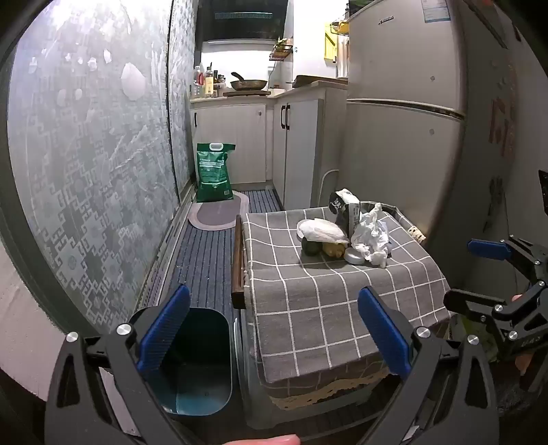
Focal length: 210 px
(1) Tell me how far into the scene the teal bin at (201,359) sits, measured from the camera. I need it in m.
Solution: Its depth is about 0.478 m.
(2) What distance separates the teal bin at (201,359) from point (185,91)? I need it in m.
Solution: roughly 1.603 m
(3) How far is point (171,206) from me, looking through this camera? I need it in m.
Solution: That's 0.966 m.
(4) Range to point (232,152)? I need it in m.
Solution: Roughly 1.442 m.
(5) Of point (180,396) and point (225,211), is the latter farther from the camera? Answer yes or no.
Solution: yes
